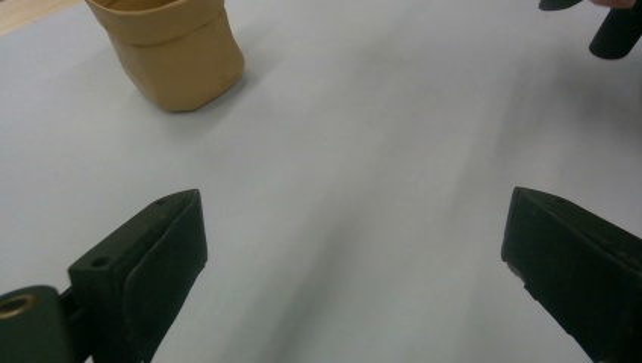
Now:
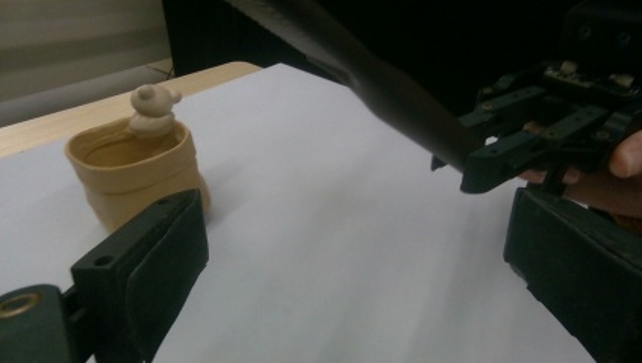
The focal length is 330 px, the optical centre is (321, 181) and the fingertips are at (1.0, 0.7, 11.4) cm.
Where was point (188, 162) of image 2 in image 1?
[218, 10]
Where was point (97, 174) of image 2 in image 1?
[125, 21]
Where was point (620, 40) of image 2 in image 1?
out of view
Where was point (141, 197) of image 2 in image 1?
[176, 51]
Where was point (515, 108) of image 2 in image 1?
out of view
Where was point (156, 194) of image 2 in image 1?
[190, 47]
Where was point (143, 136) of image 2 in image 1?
out of view
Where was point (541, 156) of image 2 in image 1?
out of view
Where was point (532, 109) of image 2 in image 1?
out of view
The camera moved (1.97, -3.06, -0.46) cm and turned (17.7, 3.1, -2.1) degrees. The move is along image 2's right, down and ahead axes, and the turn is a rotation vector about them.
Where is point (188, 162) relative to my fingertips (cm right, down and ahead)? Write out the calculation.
Same point in image 1: (218, 10)
Lens distortion: small
Corrected for the turn = (218, 10) rotated by (-17.7, -3.1, 2.1) degrees = (214, 119)
Shift in y = 119 - 162 = -43 px
Pixels from centre = 119 - 181 = -62 px
Depth = (focal length * move down - pixels from centre * move ahead) / shift = (330 * (-3.06) - (-62) * (-0.46)) / (-43) = (-1009.8 - 28.52) / (-43) = -1038.32 / (-43) = 24.1 cm
Right of the camera = (x - centre x) * depth / focal length = (188 - 321) * 24.1 / 330 = -9.7 cm
Down from the camera = (y - centre y) * depth / focal length = (162 - 181) * 24.1 / 330 = -1.4 cm
From the fingertips = (right, down, depth) - fingertips = (-9.7, -1.4, 24.1) - (1.0, 0.7, 11.4) = (-10.7, -2.1, 12.7) cm
Would the fingertips close on that exact spot? no
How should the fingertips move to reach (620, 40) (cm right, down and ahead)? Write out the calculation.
Same point in image 1: out of view, so can't triangulate
Estimated depth: about 17.1 cm
Right of the camera = (x - centre x) * depth / focal length = (620 - 321) * 17.1 / 330 = 15.5 cm
Down from the camera = (y - centre y) * depth / focal length = (40 - 181) * 17.1 / 330 = -7.3 cm
From the fingertips = (right, down, depth) - fingertips = (15.5, -7.3, 17.1) - (1.0, 0.7, 11.4) = (14.5, -8.0, 5.7) cm
Would the fingertips close on that exact spot? no
